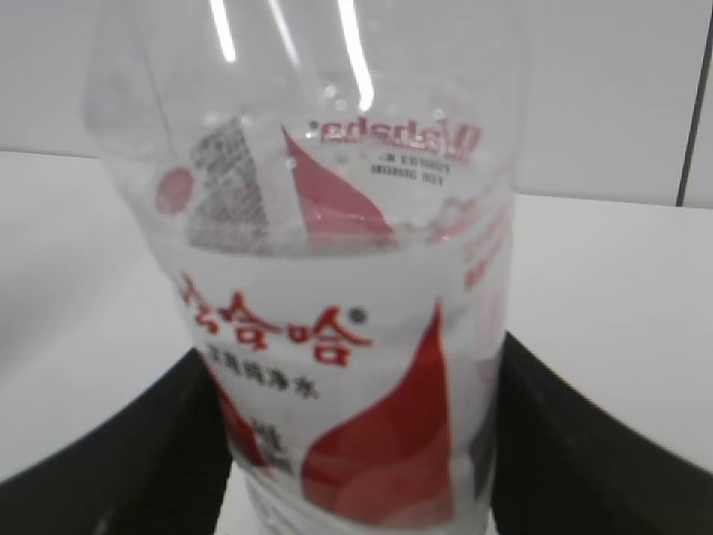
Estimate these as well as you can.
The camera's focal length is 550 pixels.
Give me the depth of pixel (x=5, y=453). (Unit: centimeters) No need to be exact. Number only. 24
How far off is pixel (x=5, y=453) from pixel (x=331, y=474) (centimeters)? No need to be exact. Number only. 23
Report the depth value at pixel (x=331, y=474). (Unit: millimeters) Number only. 82
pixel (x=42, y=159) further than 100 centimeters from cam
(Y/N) N
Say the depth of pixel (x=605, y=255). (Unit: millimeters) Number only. 303
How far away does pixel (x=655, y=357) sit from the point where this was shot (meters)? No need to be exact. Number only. 0.24
